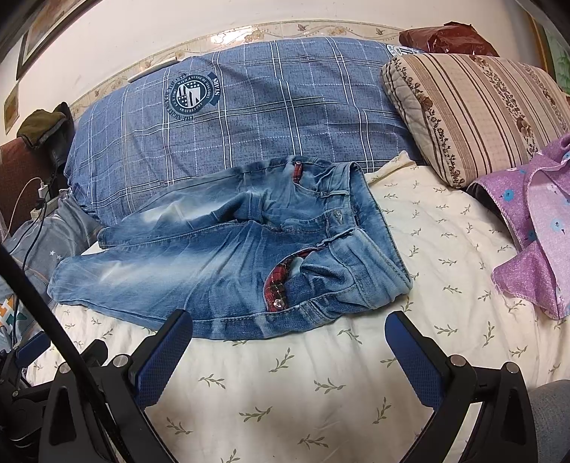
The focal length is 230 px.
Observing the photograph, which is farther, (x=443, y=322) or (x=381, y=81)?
(x=381, y=81)

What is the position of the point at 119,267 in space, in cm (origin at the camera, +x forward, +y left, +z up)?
(31.7, 28.5, -5.7)

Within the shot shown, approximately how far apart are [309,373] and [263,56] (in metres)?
0.604

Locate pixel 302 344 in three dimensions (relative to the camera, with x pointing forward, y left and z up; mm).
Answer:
(183, -15, -98)

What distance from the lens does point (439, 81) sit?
0.946 ft

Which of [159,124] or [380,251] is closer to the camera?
[380,251]

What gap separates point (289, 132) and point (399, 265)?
14.64 inches

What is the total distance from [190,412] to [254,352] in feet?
0.270

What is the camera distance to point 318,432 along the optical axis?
11.6 cm

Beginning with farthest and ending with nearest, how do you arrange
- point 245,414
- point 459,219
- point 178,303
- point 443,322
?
point 459,219 → point 178,303 → point 443,322 → point 245,414

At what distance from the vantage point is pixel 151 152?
0.477 meters

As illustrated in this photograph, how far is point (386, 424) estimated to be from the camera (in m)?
0.109

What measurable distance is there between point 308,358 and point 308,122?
0.445 m

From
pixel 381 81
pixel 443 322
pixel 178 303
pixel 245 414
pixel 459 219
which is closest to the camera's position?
pixel 245 414

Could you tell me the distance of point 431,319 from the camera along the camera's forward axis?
0.174 metres

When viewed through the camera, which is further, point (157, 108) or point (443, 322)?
point (157, 108)

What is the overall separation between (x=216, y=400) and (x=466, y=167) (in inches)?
18.87

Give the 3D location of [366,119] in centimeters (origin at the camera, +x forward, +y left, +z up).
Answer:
(43.1, -17.3, 24.1)

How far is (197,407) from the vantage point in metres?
0.140

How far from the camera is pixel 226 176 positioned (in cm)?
47.8

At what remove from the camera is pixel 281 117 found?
458 mm

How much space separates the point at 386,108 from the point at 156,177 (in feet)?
1.826

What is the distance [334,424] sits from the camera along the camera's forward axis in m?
0.120
